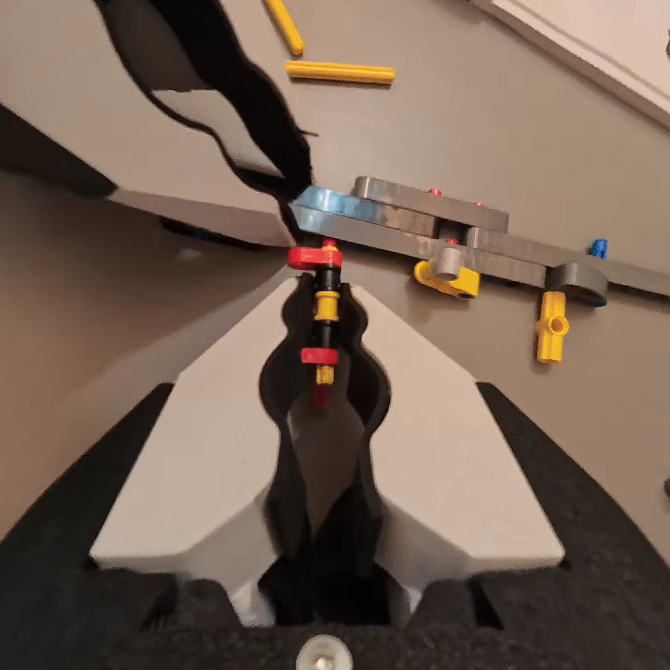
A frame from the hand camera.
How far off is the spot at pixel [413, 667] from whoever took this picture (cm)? 4.9cm
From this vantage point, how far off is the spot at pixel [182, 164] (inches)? 4.2in
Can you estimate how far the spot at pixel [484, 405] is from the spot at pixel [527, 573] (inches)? 1.3in
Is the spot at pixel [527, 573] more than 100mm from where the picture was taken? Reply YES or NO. NO
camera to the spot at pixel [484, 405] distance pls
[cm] 9.0cm
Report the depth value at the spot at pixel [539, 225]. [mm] 173mm
